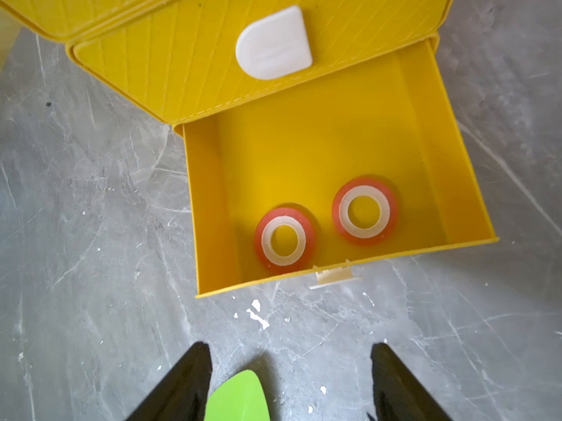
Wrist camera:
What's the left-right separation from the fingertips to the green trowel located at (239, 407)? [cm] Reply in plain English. Should be 3.6 cm to the left.
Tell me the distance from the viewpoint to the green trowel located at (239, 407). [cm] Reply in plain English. It's roughly 20.1 cm from the lens.
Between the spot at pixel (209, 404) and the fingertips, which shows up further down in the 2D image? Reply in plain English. In the 2D image, the spot at pixel (209, 404) appears further down.
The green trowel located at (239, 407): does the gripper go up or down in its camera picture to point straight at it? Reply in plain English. The answer is down.
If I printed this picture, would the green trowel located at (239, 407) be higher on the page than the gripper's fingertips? No.
